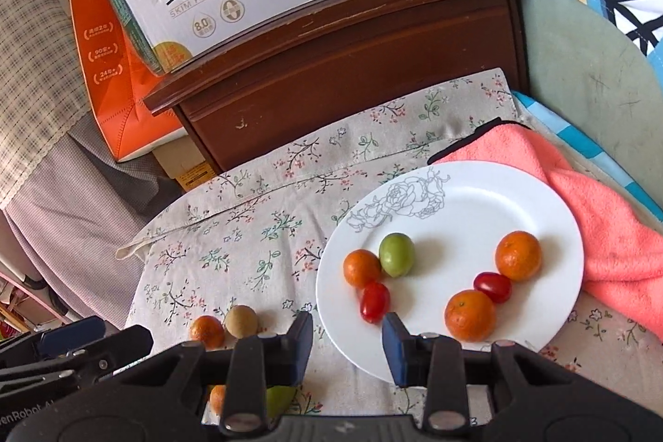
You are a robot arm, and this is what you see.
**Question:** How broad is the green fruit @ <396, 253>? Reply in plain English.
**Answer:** To fit around the green fruit @ <396, 253>, the fingers should spread 2.6 centimetres.

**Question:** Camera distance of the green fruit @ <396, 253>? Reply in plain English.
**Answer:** The green fruit @ <396, 253> lies at roughly 24.5 centimetres from the camera.

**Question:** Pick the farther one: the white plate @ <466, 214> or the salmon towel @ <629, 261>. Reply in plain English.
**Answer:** In this photo, of the white plate @ <466, 214> and the salmon towel @ <629, 261>, the more distant one is the white plate.

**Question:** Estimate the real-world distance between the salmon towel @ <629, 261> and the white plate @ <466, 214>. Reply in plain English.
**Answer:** The segment joining the salmon towel @ <629, 261> and the white plate @ <466, 214> has a length of 13.8 centimetres.

